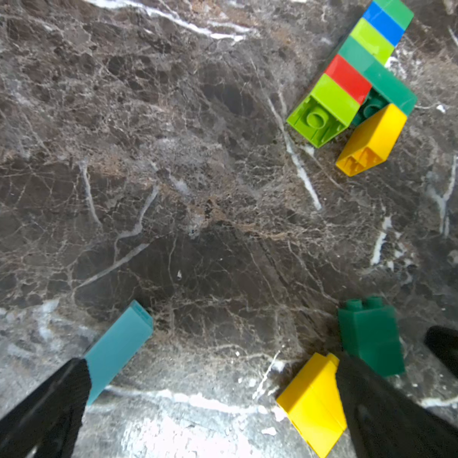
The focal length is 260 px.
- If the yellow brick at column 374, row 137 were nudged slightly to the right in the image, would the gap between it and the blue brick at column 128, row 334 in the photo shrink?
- no
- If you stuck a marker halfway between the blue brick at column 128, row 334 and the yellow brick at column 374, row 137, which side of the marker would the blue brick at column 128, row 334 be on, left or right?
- left
